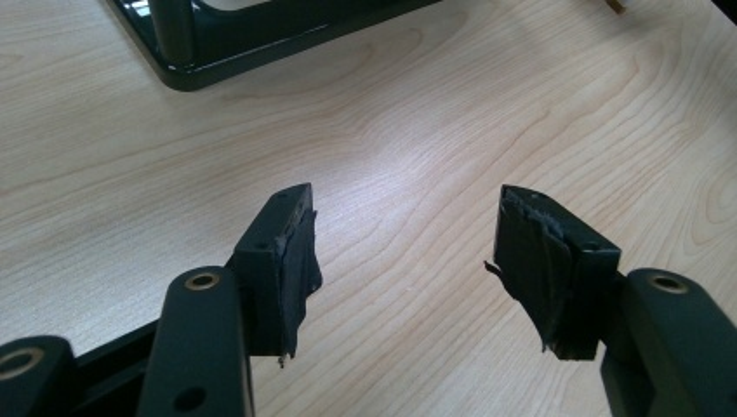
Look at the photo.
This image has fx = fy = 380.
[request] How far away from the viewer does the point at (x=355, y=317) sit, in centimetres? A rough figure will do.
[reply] 17 cm
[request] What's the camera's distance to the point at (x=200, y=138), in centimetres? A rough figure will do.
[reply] 18 cm
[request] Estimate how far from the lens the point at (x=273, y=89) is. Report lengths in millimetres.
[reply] 202 mm
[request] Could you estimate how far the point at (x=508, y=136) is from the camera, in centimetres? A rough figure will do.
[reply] 24 cm
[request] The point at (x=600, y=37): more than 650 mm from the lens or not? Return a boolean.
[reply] false
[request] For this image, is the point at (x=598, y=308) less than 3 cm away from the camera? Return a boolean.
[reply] false
